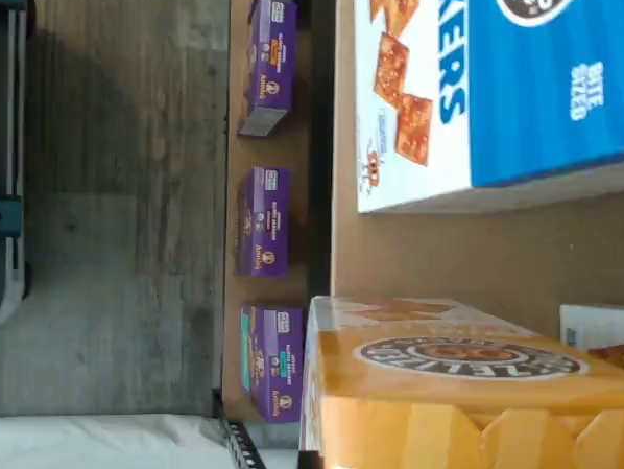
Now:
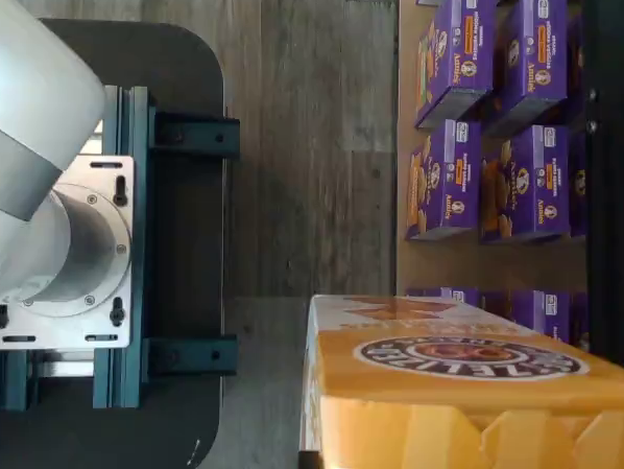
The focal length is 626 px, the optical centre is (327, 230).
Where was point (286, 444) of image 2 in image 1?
[116, 345]
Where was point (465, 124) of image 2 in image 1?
[282, 5]
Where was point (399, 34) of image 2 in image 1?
out of view
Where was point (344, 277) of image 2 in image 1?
[178, 177]
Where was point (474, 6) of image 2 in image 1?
out of view
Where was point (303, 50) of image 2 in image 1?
out of view
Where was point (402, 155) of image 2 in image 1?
[235, 50]
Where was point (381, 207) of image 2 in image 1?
[217, 106]
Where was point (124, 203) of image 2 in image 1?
out of view
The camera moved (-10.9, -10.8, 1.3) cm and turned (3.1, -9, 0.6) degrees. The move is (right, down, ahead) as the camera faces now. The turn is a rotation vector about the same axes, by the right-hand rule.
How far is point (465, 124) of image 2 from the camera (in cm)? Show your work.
In image 1: (282, 5)
Lens distortion: small
Without the rotation = (282, 5) rotated by (-3.1, 9, -0.6) degrees = (378, 42)
Shift in x = 378 - 465 = -87 px
Pixels from centre = 378 - 327 = 51 px
Depth = (focal length * move right - pixels from centre * move ahead) / shift = (626 * (-10.9) - 51 * 1.3) / (-87) = (-6823.4 - 66.3) / (-87) = -6889.7 / (-87) = 79.2 cm
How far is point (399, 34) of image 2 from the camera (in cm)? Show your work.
In image 1: out of view, so can't triangulate
Depth ~ 102.8 cm
